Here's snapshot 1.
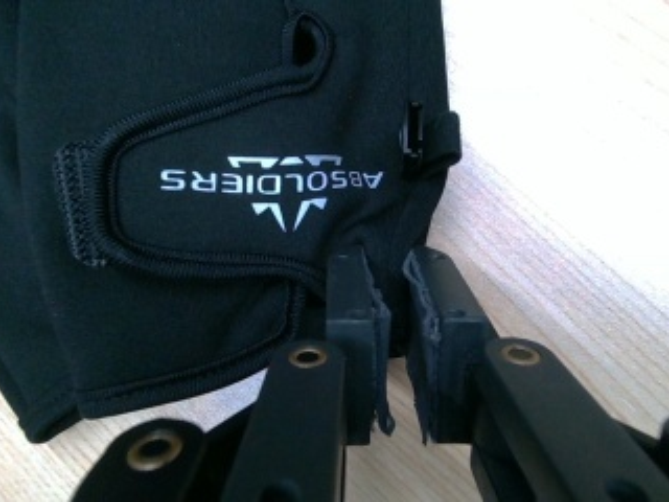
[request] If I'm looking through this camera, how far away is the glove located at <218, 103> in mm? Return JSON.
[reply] {"result_mm": 78}
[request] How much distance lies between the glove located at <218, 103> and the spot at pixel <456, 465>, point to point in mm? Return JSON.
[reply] {"result_mm": 98}
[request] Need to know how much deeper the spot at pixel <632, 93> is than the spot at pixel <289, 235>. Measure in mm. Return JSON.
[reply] {"result_mm": 29}
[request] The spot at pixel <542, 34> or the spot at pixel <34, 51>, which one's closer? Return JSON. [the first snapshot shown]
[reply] {"result": "spot at pixel <34, 51>"}
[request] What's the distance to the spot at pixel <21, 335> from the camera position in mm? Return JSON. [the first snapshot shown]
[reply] {"result_mm": 91}
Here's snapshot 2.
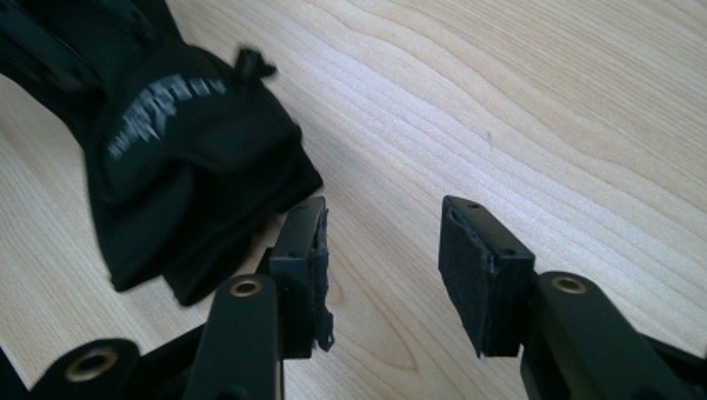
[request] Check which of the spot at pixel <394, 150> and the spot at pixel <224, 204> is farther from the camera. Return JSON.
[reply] {"result": "spot at pixel <394, 150>"}
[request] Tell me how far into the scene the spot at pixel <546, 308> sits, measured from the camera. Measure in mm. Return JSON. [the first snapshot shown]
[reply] {"result_mm": 111}
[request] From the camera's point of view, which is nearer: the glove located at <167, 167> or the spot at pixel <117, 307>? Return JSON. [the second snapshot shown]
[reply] {"result": "glove located at <167, 167>"}
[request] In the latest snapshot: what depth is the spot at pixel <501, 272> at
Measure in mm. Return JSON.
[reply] {"result_mm": 70}
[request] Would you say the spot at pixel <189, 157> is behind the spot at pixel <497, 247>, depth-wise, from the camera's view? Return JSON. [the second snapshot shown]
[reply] {"result": true}
